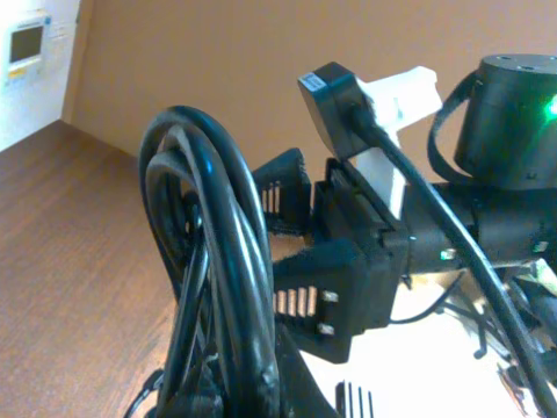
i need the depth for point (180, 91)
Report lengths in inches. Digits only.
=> 31.3
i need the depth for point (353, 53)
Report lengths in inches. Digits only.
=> 28.1
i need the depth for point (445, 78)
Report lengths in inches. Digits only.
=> 28.1
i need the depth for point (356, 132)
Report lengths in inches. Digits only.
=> 7.4
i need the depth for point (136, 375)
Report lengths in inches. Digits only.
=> 20.0
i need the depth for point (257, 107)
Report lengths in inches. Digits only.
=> 31.2
